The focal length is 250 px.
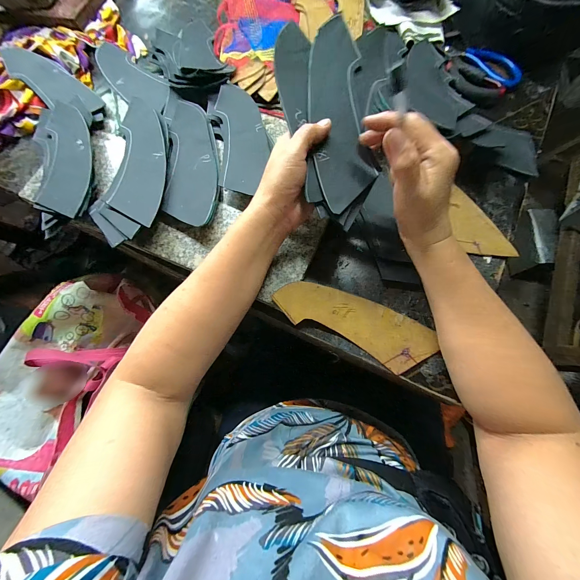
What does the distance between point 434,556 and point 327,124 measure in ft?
1.206

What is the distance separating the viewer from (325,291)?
30.3 centimetres

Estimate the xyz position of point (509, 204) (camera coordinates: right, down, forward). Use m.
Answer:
(0.291, -0.113, 0.336)

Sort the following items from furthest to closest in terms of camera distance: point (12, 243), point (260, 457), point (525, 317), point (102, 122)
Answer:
point (12, 243) → point (525, 317) → point (102, 122) → point (260, 457)

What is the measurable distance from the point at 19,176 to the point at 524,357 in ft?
2.209

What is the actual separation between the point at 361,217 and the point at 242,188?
159 mm

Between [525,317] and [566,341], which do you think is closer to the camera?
[566,341]

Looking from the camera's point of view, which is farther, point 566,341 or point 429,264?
point 566,341

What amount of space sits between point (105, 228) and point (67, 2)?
486 mm

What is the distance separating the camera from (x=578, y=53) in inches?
47.34

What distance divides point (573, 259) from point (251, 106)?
1.139 meters

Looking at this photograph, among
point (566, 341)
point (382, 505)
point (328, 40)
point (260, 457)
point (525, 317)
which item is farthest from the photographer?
point (525, 317)

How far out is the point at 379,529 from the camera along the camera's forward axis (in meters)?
0.202

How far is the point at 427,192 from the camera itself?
0.216 metres

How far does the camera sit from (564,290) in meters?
0.821

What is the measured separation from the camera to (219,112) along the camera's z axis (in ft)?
1.141

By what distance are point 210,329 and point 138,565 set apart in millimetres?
164

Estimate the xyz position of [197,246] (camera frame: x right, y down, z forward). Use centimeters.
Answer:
(-11.6, -5.5, 31.9)

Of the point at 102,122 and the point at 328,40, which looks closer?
the point at 328,40

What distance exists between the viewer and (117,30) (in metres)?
0.450

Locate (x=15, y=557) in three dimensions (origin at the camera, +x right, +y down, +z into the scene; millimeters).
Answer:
(-145, 141, 134)

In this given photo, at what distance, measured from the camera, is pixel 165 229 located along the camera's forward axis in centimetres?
32.5

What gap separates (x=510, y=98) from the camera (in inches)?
15.32
